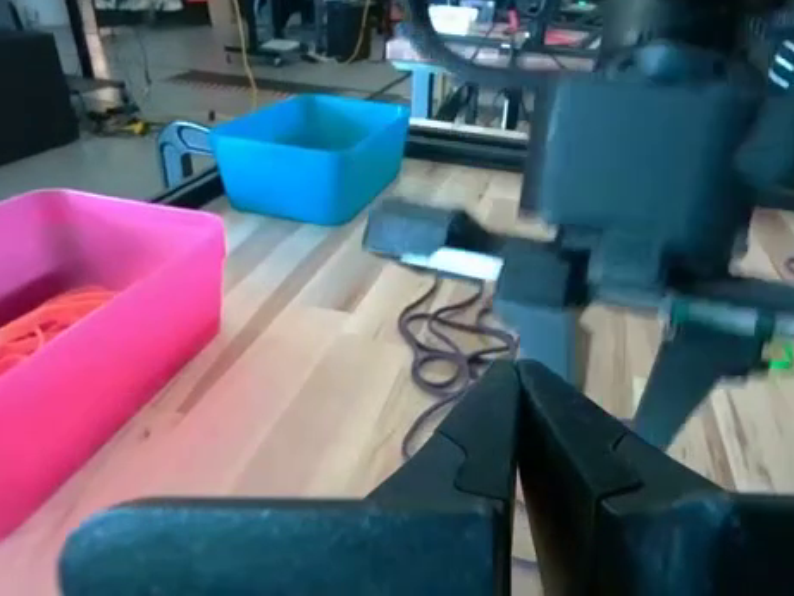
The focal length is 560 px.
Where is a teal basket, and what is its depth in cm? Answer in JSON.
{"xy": [310, 154], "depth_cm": 43.3}
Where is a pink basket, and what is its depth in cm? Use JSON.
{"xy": [54, 242], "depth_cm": 34.0}
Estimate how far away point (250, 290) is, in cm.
37.6
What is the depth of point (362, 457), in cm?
25.9
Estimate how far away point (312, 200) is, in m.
0.46
